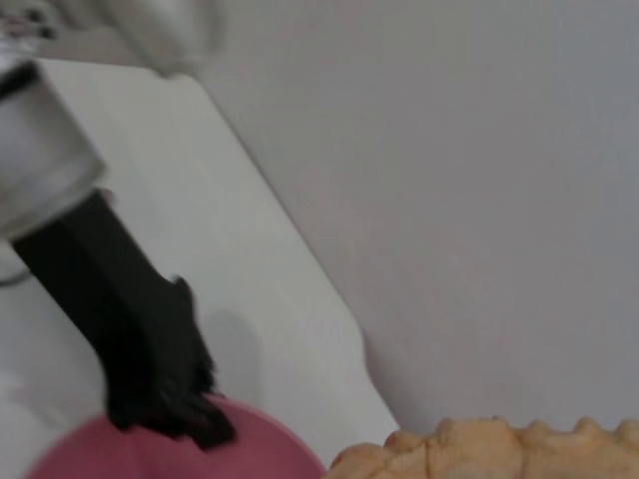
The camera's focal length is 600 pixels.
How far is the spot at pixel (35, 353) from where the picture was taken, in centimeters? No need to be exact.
40 centimeters
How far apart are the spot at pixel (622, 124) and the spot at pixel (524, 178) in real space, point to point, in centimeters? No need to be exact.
7 centimeters
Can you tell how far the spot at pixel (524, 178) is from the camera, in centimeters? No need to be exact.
41 centimeters
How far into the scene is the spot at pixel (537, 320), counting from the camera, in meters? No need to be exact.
0.41 meters
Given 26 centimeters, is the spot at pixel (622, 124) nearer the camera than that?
nope
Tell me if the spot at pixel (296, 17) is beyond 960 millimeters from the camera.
nope
